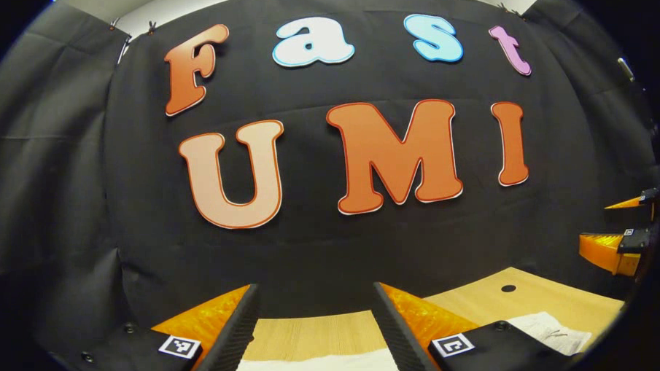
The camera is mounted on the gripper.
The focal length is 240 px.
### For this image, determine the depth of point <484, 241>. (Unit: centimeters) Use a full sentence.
The range from the camera to point <484, 241> is 60.8 centimeters.

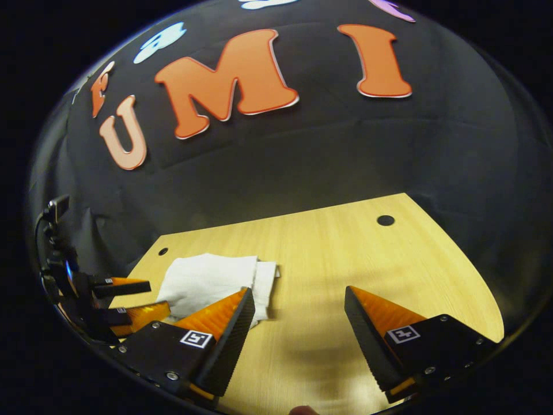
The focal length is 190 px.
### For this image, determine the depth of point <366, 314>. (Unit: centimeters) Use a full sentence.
The range from the camera to point <366, 314> is 8.8 centimeters.

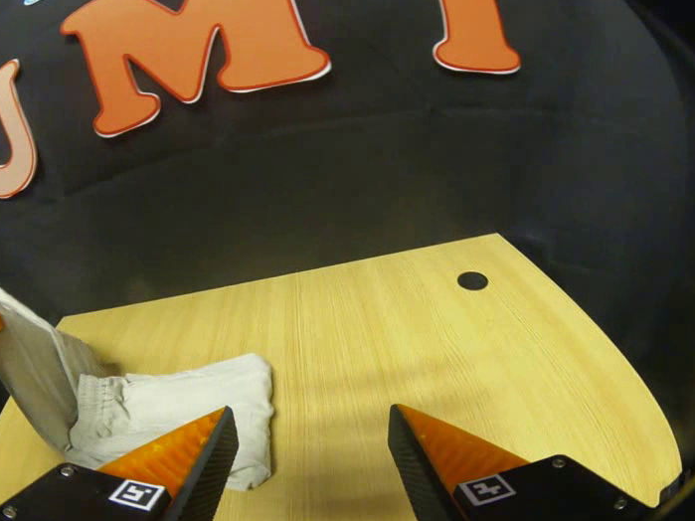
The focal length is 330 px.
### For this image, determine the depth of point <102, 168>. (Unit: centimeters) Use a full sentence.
The range from the camera to point <102, 168> is 40.7 centimeters.

